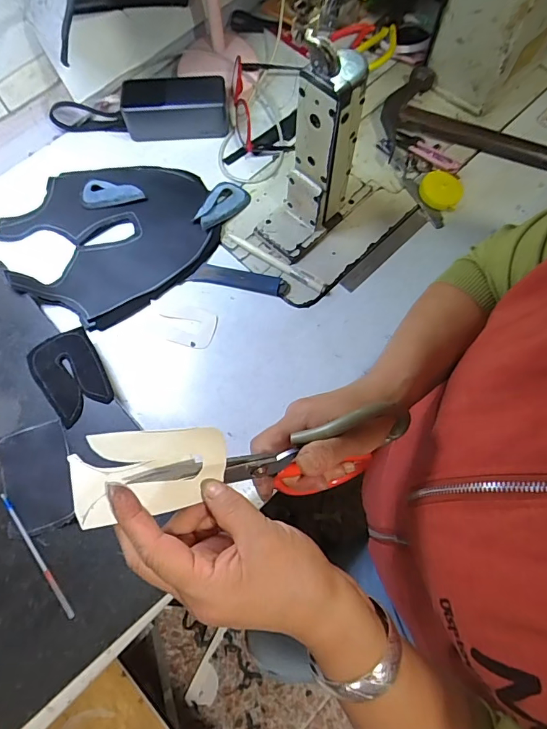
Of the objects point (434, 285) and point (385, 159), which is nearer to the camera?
point (434, 285)

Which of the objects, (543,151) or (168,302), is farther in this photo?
(543,151)

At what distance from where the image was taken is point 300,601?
228 millimetres

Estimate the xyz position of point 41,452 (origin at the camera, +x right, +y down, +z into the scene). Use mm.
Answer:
(-220, 83, 417)

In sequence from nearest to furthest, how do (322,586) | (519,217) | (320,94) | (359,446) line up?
(322,586) → (359,446) → (320,94) → (519,217)

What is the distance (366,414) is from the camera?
0.292m

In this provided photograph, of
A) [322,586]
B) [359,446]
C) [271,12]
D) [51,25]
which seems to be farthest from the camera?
[271,12]

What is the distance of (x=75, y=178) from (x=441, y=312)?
47.0 centimetres

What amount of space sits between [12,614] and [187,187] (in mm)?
475

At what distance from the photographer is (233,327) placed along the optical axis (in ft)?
1.593

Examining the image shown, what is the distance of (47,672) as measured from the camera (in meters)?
0.363

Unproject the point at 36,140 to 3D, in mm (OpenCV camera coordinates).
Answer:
(-306, -289, 566)

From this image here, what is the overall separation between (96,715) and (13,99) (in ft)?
2.523

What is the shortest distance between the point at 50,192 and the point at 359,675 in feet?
1.925

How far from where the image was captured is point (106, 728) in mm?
556

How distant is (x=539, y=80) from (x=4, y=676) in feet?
2.952

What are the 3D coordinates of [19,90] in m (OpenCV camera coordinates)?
(-0.303, -0.327, 0.523)

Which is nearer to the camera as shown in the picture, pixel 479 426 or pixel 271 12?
pixel 479 426

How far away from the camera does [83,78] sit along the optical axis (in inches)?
21.78

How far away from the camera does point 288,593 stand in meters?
0.226

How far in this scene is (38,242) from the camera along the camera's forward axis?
602 millimetres

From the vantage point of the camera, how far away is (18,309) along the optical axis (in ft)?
1.535

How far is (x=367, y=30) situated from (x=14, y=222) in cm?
54.0
